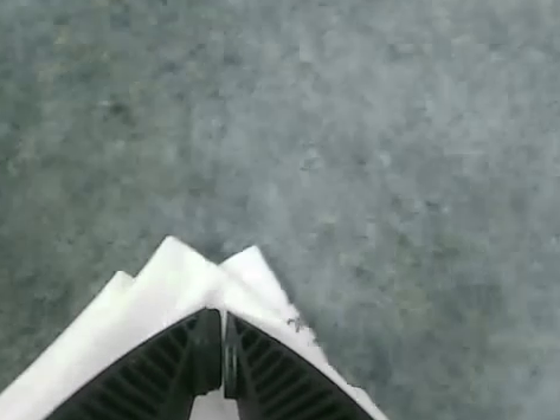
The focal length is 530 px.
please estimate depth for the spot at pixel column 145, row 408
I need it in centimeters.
About 9.3 centimeters.
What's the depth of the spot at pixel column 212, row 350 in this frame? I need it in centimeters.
About 11.9 centimeters.
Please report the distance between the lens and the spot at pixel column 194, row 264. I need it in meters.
About 0.137 meters.
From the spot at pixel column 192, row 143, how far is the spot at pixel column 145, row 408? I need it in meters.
About 0.074 meters.
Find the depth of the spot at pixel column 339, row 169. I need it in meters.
About 0.154 meters.
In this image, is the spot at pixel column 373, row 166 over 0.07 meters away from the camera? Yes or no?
Yes.
